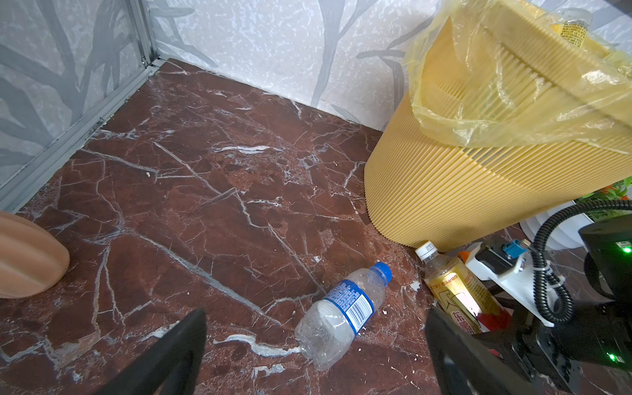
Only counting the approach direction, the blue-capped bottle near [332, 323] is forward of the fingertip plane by 100 millimeters.
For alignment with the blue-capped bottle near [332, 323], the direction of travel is right.
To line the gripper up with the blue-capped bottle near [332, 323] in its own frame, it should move 22 millimeters right and 140 millimeters down.
